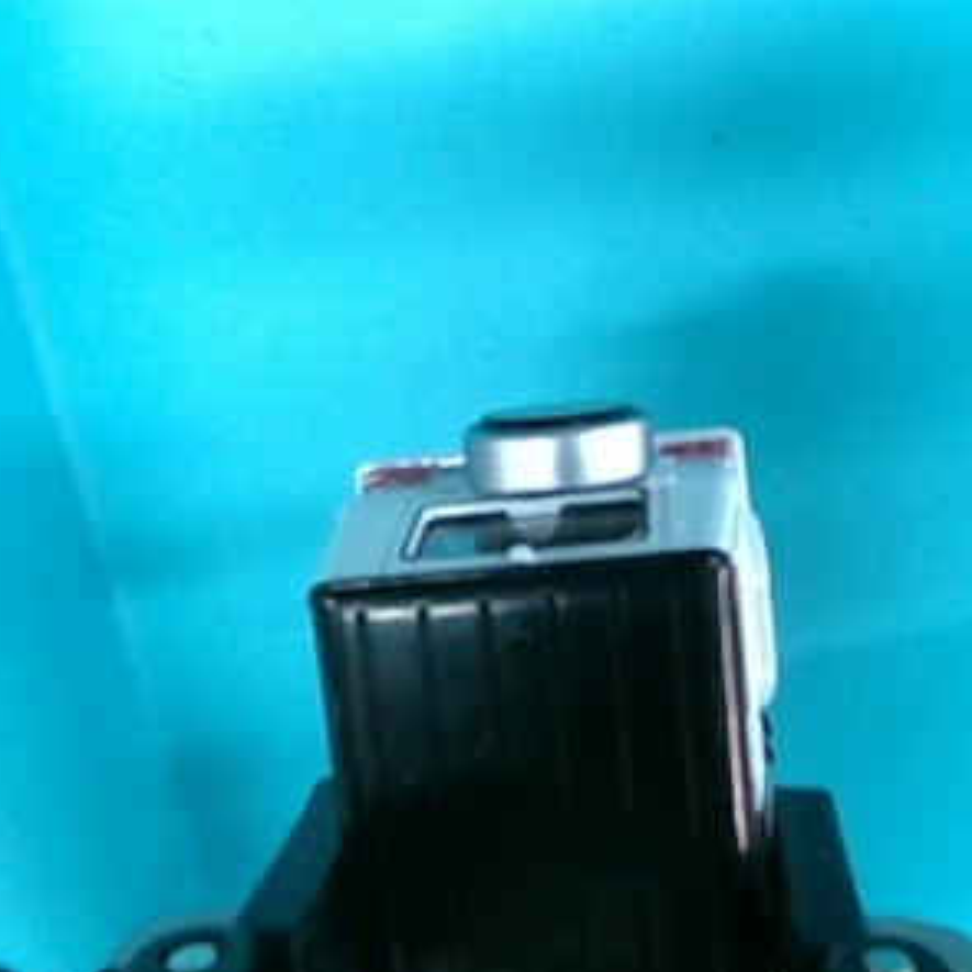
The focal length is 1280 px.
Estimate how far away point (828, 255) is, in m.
0.274
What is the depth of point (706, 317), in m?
0.276
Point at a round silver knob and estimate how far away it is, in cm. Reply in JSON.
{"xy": [558, 443], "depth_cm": 14.1}
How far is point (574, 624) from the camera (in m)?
0.125
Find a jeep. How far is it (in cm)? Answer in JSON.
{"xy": [545, 831], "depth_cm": 12.8}
